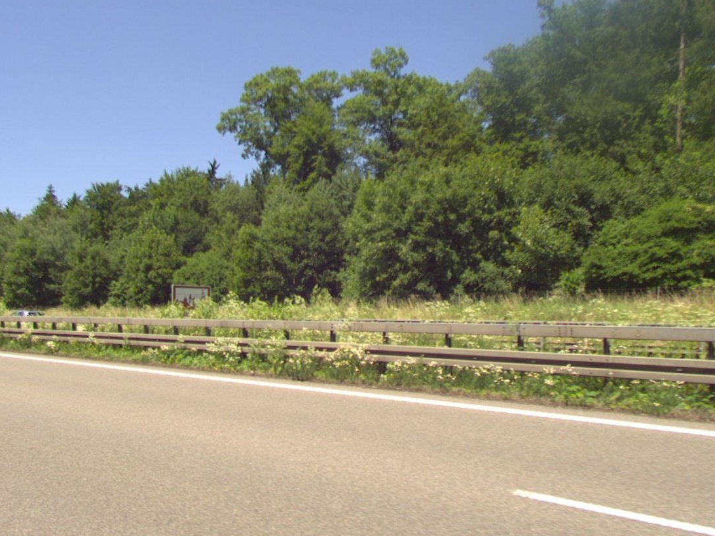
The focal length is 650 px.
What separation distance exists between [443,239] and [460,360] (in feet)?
110

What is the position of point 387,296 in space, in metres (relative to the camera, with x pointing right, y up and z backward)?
(1.99, -1.90, -44.93)

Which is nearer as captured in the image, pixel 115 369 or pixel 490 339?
pixel 490 339

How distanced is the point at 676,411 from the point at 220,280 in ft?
183

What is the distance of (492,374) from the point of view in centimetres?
1056

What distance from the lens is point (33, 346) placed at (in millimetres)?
20283

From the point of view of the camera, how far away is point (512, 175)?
1762 inches

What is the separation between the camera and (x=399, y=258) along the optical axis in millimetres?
46246

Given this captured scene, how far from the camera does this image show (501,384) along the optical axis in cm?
1032

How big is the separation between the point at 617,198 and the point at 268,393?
118ft

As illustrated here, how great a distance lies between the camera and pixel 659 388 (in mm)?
9056

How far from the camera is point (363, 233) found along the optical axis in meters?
48.4

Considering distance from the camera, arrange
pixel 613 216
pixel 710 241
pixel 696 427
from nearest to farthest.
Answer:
pixel 696 427
pixel 710 241
pixel 613 216

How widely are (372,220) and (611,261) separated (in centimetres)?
1592

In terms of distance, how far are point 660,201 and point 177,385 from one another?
33366mm

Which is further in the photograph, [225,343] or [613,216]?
[613,216]

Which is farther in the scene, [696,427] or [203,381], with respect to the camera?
[203,381]

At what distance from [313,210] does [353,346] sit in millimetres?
44598

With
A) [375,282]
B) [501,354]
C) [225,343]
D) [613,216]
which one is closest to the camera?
[501,354]

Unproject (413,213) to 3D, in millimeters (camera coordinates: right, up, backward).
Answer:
(3597, 3429, -43696)

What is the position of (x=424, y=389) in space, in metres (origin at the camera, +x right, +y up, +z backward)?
(1.11, -1.96, -10.98)

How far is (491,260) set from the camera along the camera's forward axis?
4483 cm

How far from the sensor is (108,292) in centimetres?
7286
